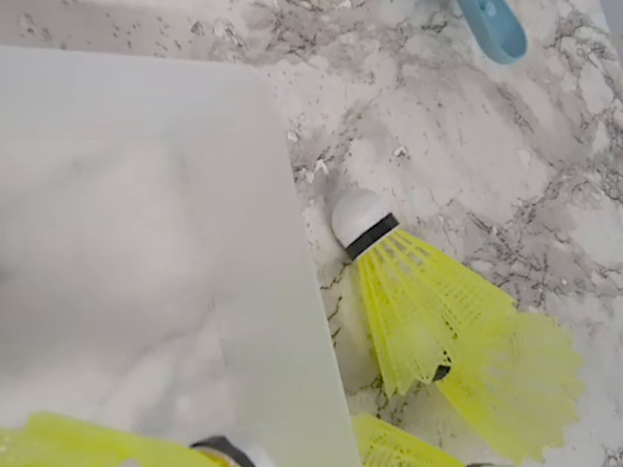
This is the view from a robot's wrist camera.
Could you estimate how far pixel (102,177) is from the camera? [inches]
9
distance from camera to pixel (511,98)? [inches]
17
What distance is pixel (204,155) from the camera at? [inches]
9
